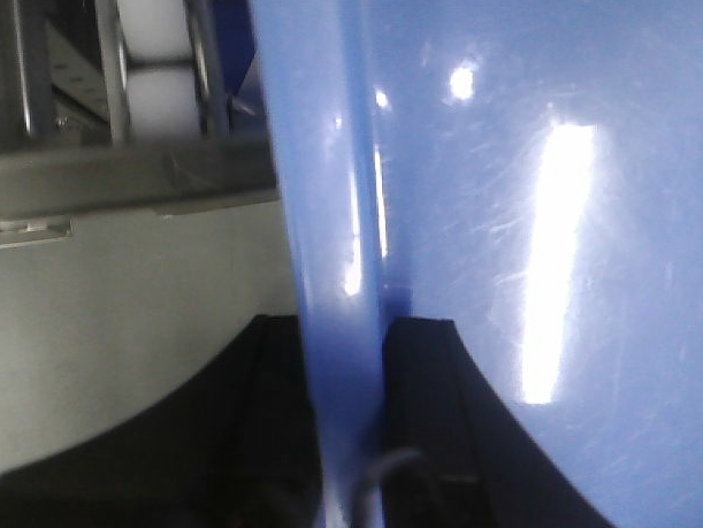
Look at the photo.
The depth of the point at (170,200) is 22.5 centimetres.
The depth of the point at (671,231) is 15.7 centimetres.
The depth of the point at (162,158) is 21.5 centimetres.
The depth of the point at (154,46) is 23.0 centimetres.
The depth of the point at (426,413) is 8.2 centimetres.
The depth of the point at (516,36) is 13.5 centimetres.
